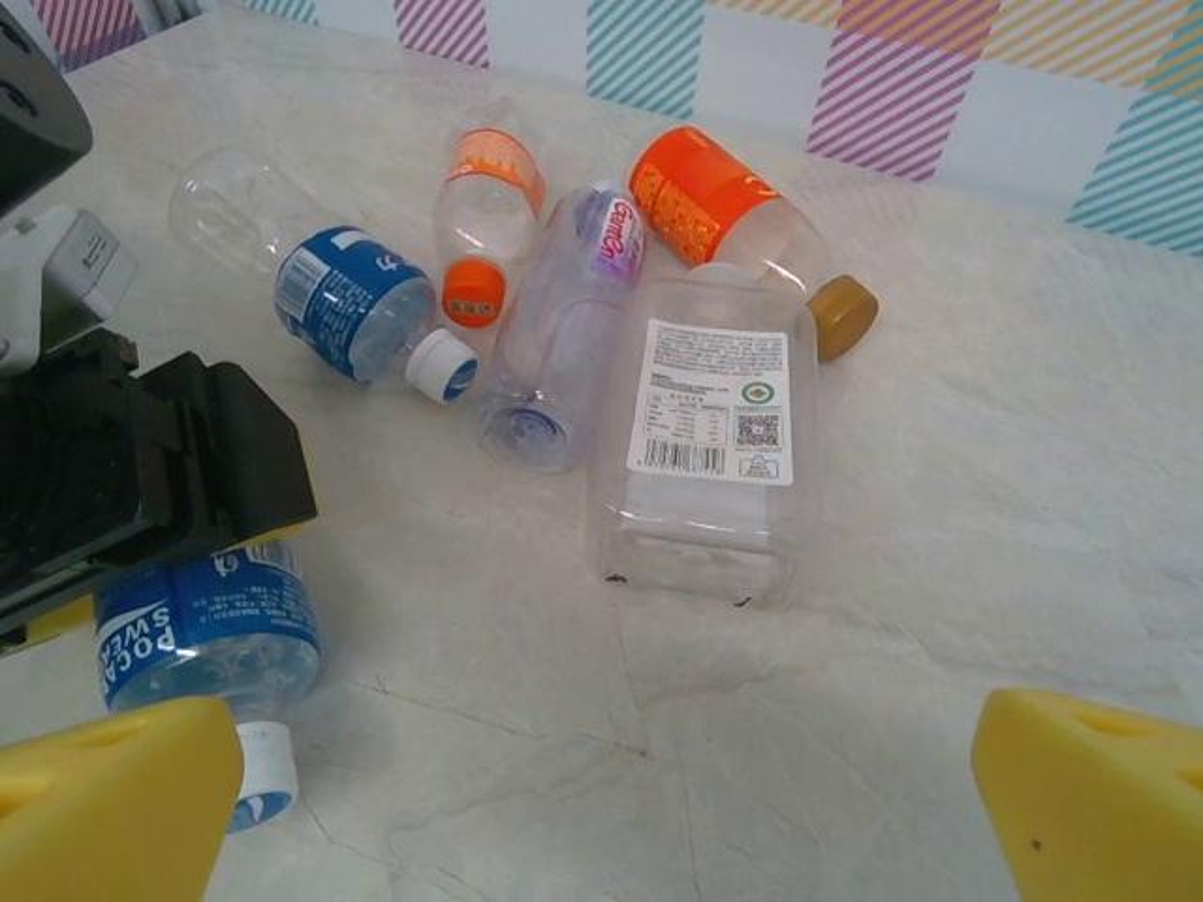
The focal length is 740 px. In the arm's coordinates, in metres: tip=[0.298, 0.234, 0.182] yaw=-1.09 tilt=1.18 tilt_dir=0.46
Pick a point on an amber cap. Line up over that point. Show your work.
Amber cap: at (844, 320)
Where the gripper would land: below the image
Error right in the image ≈ 0.121 m
Error up in the image ≈ 0.241 m
Image right, in the arm's axes = (cos(yaw), sin(yaw)) = (cos(-1.09), sin(-1.09)) = (0.462, -0.887)
Image up, in the arm's axes = (-sin(yaw), cos(yaw)) = (0.887, 0.462)
Move = error right × image right + error up × image up = 0.121 × (0.462, -0.887) + 0.241 × (0.887, 0.462) = (0.270, 0.004) m
Goal = tip + move = (0.298, 0.234) + (0.270, 0.004) = (0.568, 0.238) m
Distance to move = √(0.270² + 0.004²) = 0.270 m
Lined up before moving (within 0.02 m)? 0.270 ≥ 0.02, so no
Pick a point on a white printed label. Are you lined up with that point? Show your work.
White printed label: at (705, 433)
Where the gripper would land: below the image
Error right in the image ≈ 0.045 m
Error up in the image ≈ 0.157 m
Image right, in the arm's axes = (cos(yaw), sin(yaw)) = (cos(-1.09), sin(-1.09)) = (0.462, -0.887)
Image up, in the arm's axes = (-sin(yaw), cos(yaw)) = (0.887, 0.462)
Move = error right × image right + error up × image up = 0.045 × (0.462, -0.887) + 0.157 × (0.887, 0.462) = (0.160, 0.033) m
Goal = tip + move = (0.298, 0.234) + (0.160, 0.033) = (0.458, 0.267) m
Distance to move = √(0.160² + 0.033²) = 0.163 m
Lined up (within 0.02 m)? 0.163 ≥ 0.02, so no
